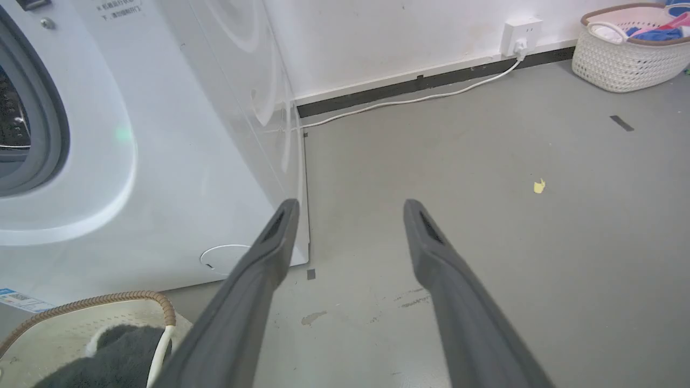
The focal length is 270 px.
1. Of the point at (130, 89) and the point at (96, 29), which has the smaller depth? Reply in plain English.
The point at (96, 29).
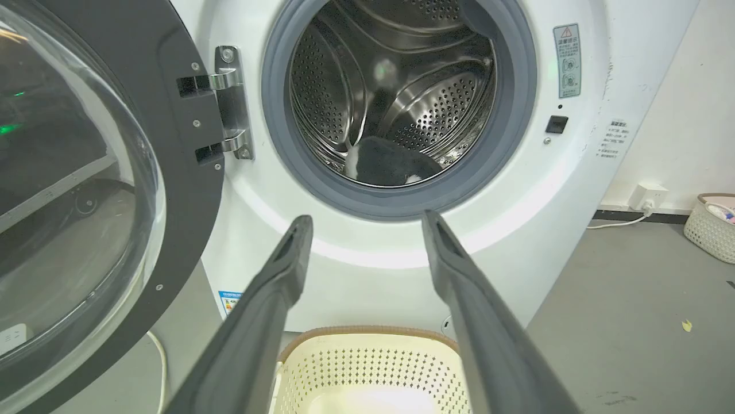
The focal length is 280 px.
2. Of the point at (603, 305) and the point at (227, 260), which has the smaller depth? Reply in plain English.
The point at (227, 260).
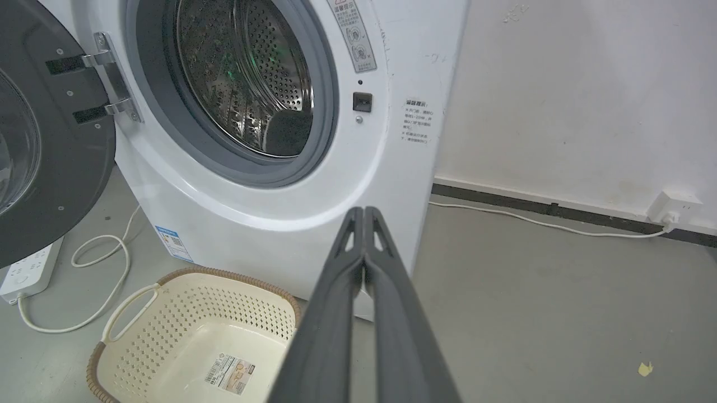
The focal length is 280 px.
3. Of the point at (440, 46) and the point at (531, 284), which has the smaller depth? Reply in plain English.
The point at (440, 46).
